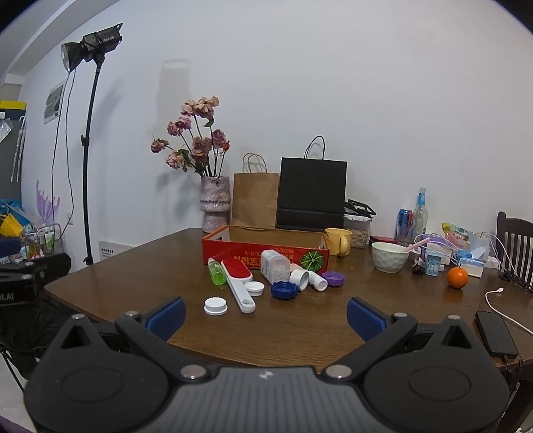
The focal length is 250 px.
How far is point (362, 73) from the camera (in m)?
0.849
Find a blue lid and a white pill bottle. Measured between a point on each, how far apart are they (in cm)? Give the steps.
Blue lid: at (284, 290), depth: about 49.3 cm
White pill bottle: at (275, 268), depth: about 53.7 cm
Difference across the image: about 4.3 cm
Depth difference = 53.7 - 49.3 = 4.4 cm
Straight-line distance = sqrt(difference across the image^2 + depth difference^2) = sqrt(4.3^2 + 4.4^2) = 6.2 cm
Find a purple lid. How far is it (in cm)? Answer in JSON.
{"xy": [333, 279], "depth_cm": 54.7}
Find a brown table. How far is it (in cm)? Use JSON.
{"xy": [150, 266], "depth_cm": 61.1}
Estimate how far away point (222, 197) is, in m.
1.014
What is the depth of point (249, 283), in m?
0.514
